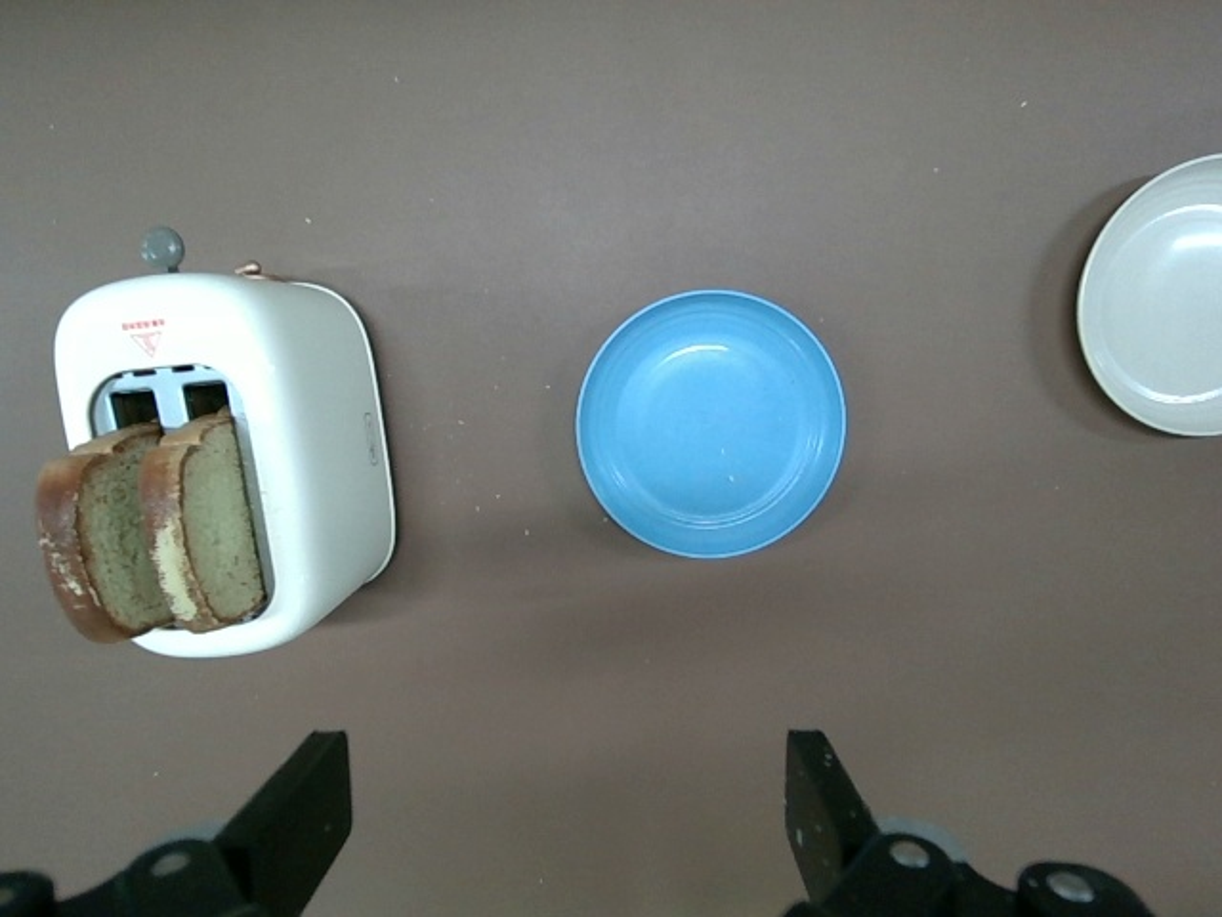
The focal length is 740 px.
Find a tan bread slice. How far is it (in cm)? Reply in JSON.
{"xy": [90, 520], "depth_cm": 35.5}
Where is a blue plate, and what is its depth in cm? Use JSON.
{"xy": [711, 405], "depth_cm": 56.0}
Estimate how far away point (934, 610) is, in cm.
59.0
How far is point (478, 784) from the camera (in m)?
0.62
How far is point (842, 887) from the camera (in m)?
0.10
